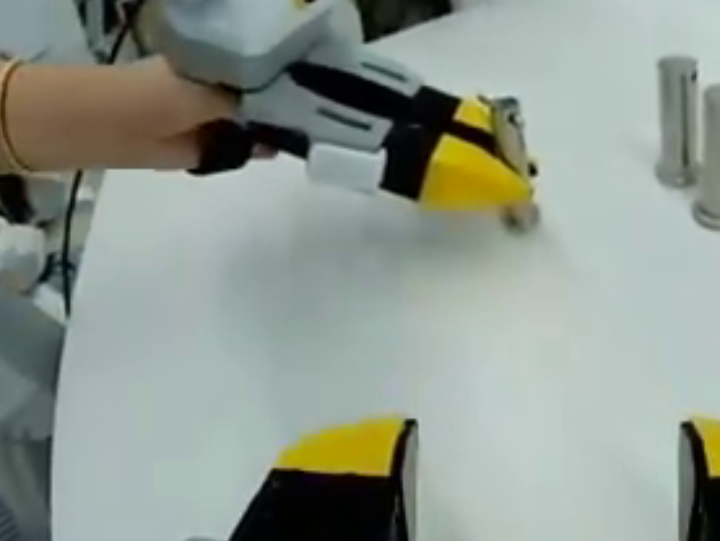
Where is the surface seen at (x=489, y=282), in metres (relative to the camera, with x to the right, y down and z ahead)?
(0.057, 0.005, 0.238)

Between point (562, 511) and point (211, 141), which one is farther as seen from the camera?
point (211, 141)

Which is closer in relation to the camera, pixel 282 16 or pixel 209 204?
pixel 282 16

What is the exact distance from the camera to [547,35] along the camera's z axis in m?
0.441

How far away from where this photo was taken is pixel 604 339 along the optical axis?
192 millimetres

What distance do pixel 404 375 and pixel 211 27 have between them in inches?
6.25

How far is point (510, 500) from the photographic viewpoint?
0.161m

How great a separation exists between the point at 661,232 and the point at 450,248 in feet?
0.331

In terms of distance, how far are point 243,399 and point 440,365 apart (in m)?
0.089

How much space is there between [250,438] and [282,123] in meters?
0.129

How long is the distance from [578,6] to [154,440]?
1.747 ft

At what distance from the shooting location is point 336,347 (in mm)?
241

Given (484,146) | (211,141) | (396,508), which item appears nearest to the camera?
(396,508)

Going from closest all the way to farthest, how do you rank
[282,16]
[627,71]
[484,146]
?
1. [282,16]
2. [484,146]
3. [627,71]

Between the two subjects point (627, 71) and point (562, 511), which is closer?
point (562, 511)

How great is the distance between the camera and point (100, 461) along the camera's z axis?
0.766 feet

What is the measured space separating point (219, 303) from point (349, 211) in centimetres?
9.2

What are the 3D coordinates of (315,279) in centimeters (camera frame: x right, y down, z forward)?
(-2.3, 0.5, 28.3)

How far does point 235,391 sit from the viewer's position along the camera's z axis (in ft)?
0.794

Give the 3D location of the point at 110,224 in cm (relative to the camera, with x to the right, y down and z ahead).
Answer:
(-21.2, -2.8, 42.6)

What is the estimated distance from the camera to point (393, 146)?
0.222m

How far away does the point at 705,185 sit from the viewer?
20.4 centimetres

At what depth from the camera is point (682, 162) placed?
0.229 m
